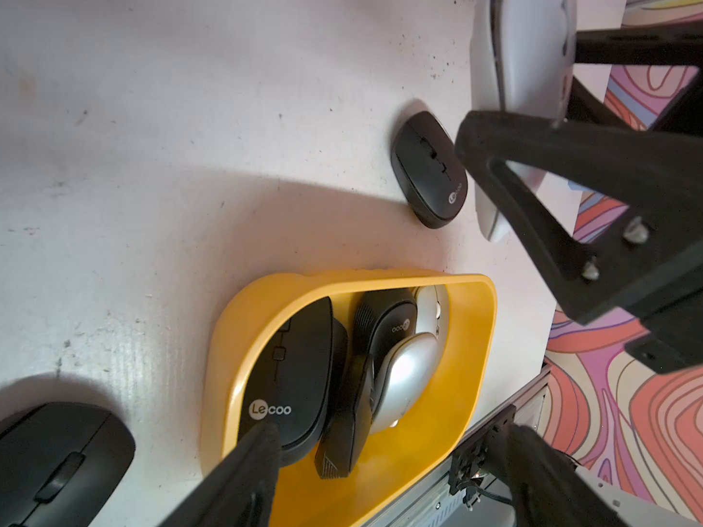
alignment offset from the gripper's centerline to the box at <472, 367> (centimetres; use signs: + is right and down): (8.4, 14.9)
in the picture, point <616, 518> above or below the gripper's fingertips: below
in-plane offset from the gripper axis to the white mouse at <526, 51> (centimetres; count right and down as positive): (4.8, -9.8)
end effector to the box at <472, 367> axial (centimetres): 18.3
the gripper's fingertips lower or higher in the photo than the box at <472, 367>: lower
